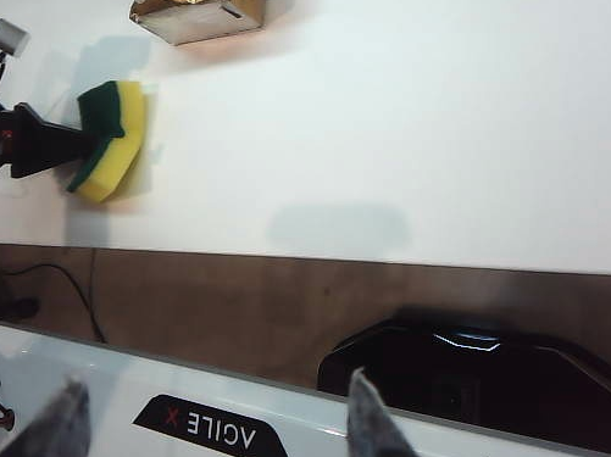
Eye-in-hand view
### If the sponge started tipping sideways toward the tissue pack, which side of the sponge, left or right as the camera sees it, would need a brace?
right

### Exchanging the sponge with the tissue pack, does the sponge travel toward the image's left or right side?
right

